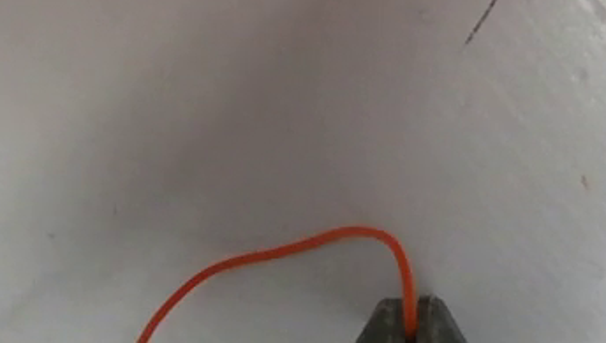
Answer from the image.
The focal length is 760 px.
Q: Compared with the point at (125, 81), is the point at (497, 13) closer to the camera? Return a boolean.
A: True
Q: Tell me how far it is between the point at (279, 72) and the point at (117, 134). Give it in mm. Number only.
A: 36
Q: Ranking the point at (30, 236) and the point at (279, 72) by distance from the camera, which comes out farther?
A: point at (30, 236)
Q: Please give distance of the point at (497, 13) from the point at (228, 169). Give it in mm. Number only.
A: 60
